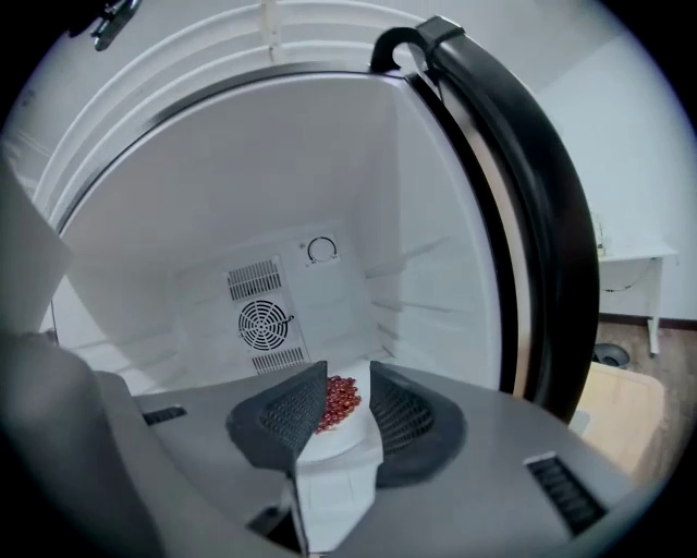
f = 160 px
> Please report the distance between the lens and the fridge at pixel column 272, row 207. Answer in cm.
I'd say 17.4 cm.
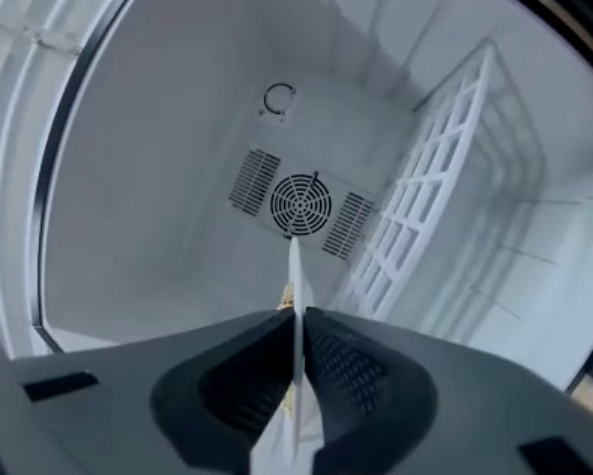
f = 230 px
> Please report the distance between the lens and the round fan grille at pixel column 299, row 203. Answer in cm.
I'd say 30.0 cm.
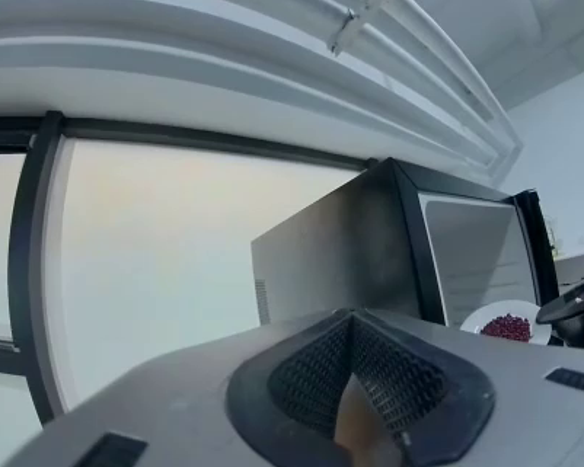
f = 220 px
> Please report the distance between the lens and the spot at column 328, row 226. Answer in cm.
I'd say 18.8 cm.
